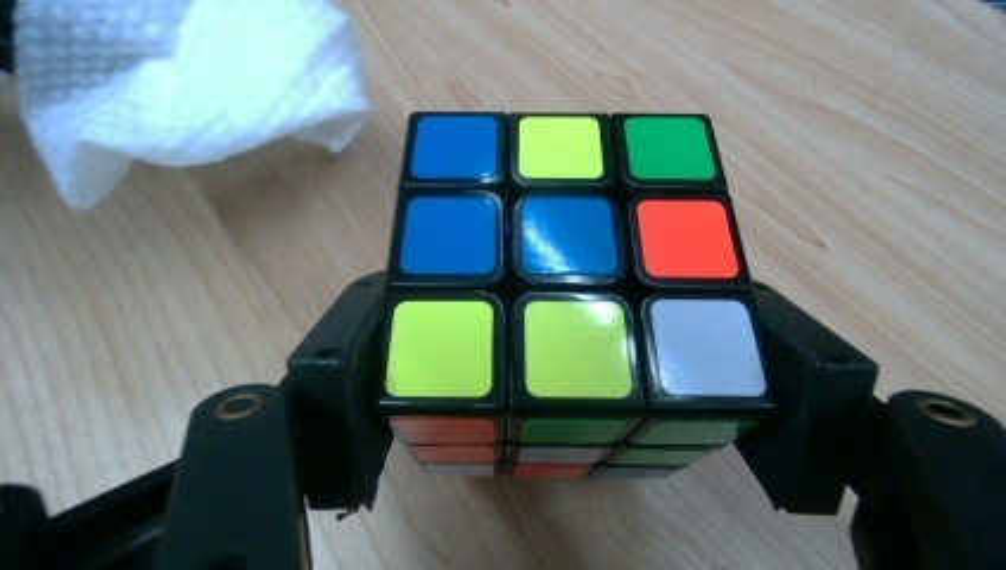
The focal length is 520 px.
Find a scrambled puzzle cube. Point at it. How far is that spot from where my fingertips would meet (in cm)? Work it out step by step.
Where the fingertips would meet: pixel (543, 314), depth ≈ 11.2 cm
Scrambled puzzle cube: pixel (575, 364), depth ≈ 6.4 cm
Forward = object depth - fingertip depth = 6.4 - 11.2 = -4.8 cm
Right of the fingertips ≈ 0.0 cm
Down from the fingertips ≈ 0.3 cm
Distance = √(forward² + right² + down²) = √((-4.8)² + 0.0² + 0.3²) = 4.8 cm
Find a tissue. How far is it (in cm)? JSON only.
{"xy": [176, 81], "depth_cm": 11.7}
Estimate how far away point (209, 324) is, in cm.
14.9
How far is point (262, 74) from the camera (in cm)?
12.0
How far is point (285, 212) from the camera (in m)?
0.17
